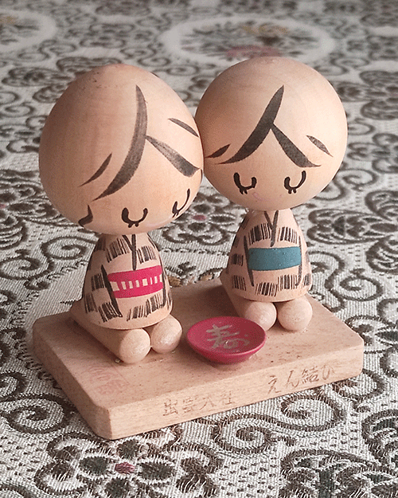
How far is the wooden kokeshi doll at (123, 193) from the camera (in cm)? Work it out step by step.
Opposite edges: (102, 66), (166, 352)
Actual size ≈ 6.6 cm
Apparent size = √((166 - 102)² + (352 - 66)²) = 293 px
Focal length ≈ 1240 px
Depth = focal length × actual size / apparent size = 1240 × 6.6 / 293 = 27.9 cm
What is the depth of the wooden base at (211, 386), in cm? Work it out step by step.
Opposite edges: (59, 386), (346, 324)
Actual size ≈ 7.1 cm
Apparent size = √((346 - 59)² + (386 - 324)²) = 294 px
Depth = focal length × actual size / apparent size = 1240 × 7.1 / 294 = 29.9 cm
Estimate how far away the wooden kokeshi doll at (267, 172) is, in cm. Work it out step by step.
Opposite edges: (260, 57), (304, 330)
Actual size ≈ 6.4 cm
Apparent size = √((304 - 260)² + (330 - 57)²) = 277 px
Depth = focal length × actual size / apparent size = 1240 × 6.4 / 277 = 28.6 cm
